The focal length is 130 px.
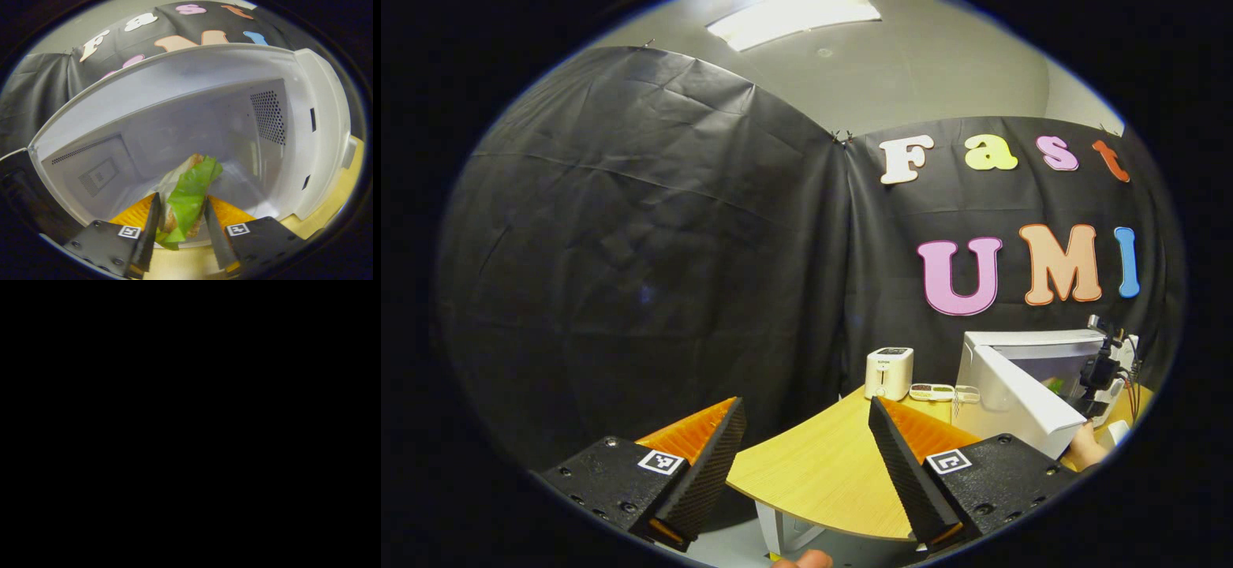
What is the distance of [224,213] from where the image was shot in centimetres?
8.3

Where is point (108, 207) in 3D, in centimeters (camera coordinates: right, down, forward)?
(-14.7, 14.5, 17.0)

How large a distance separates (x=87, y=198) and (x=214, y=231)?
0.632ft

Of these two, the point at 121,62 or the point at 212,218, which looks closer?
the point at 212,218

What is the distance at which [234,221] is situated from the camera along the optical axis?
0.069 m

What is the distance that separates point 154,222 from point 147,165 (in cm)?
30.3

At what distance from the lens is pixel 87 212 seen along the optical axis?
0.361 ft

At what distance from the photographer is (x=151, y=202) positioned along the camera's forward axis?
0.106 metres

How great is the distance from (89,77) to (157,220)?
835mm

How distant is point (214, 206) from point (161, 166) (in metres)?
0.294

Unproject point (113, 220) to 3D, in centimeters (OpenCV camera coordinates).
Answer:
(-5.3, 6.9, 6.2)

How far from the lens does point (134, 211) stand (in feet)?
0.279

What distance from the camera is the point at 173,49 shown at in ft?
1.364

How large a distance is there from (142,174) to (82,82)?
738mm

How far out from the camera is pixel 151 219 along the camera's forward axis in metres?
0.077

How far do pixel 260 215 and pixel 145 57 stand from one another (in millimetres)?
700

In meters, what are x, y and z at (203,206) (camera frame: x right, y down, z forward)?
(0.020, 0.080, 0.114)

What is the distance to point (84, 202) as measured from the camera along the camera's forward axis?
120mm

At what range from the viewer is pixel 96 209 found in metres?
0.138
